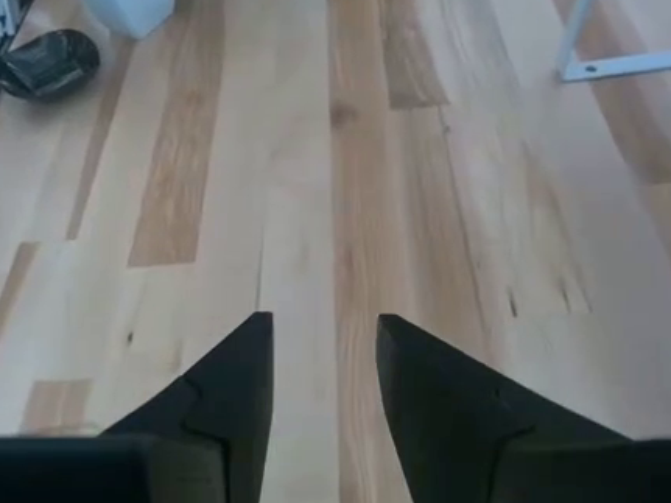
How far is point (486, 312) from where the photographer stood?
277mm

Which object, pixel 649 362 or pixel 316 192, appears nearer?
pixel 649 362

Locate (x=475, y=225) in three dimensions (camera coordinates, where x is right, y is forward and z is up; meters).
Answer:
(0.081, 0.308, 0.015)

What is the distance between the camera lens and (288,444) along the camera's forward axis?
248 mm

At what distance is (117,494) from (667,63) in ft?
1.397

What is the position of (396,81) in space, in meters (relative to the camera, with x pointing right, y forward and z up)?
(0.044, 0.381, 0.126)

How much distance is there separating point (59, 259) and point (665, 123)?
1.299 ft

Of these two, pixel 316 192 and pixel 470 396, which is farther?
pixel 316 192

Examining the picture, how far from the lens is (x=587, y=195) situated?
31.1cm

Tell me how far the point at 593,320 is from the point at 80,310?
0.951 feet

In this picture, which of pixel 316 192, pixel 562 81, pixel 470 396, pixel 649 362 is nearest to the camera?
pixel 470 396

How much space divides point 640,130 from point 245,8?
1.091ft

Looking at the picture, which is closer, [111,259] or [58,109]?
[111,259]

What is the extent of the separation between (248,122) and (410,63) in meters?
0.131

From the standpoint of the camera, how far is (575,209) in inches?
12.06

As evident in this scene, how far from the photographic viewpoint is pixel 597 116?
343 mm

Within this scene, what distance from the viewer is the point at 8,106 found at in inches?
16.54

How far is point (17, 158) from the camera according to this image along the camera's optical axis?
381mm

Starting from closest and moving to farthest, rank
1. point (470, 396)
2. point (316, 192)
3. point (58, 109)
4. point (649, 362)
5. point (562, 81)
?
point (470, 396) < point (649, 362) < point (316, 192) < point (562, 81) < point (58, 109)

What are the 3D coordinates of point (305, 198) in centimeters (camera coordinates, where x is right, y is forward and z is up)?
(-2.0, 33.0, 3.4)

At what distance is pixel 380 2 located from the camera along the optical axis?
438 mm

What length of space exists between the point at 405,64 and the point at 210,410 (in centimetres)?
37.1

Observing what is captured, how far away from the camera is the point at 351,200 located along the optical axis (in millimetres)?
326
